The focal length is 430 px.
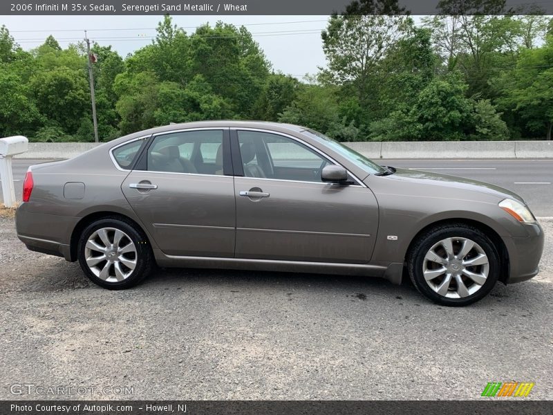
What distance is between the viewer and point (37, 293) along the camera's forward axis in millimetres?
4012

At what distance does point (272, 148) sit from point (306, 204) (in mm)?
717

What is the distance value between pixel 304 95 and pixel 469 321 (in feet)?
89.0

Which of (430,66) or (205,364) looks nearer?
(205,364)

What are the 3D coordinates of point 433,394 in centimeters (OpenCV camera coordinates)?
(91, 109, 249)

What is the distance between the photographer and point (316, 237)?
3.77 meters

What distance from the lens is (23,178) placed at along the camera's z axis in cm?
1266

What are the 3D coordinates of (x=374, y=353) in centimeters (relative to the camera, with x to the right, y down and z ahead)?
(67, 100, 295)

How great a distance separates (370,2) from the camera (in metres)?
35.1

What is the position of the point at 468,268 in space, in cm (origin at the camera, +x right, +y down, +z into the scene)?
(163, 52, 363)

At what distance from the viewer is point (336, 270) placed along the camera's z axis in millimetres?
3838

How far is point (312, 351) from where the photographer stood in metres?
2.96

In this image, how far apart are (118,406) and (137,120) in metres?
40.8

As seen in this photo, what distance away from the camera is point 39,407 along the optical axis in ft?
7.88

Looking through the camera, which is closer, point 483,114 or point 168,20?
point 483,114

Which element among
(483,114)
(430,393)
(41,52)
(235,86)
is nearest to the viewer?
(430,393)

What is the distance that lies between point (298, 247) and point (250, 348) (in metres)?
1.10

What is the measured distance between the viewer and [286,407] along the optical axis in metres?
2.39

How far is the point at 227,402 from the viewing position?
8.00 feet

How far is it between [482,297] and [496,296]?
1.18 feet

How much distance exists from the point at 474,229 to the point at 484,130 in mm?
24631

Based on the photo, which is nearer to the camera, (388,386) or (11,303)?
(388,386)

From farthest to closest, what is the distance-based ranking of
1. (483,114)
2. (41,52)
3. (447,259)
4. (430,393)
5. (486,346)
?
1. (41,52)
2. (483,114)
3. (447,259)
4. (486,346)
5. (430,393)
